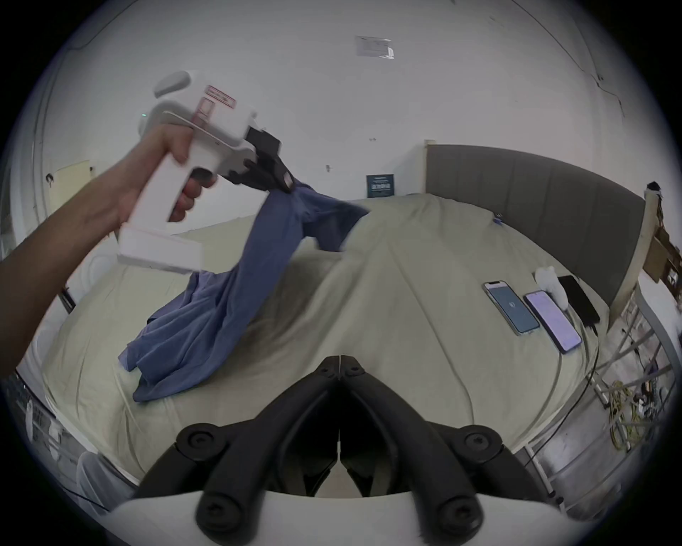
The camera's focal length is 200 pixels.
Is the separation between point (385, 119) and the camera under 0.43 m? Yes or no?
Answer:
No.
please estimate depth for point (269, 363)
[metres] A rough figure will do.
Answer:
Approximately 0.27 m.
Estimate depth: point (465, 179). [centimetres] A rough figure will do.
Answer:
Approximately 73 cm.
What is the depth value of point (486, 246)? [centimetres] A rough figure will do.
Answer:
Approximately 49 cm.
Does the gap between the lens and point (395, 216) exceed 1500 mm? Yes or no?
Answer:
No.
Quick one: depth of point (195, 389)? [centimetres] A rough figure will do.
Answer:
Approximately 22 cm.
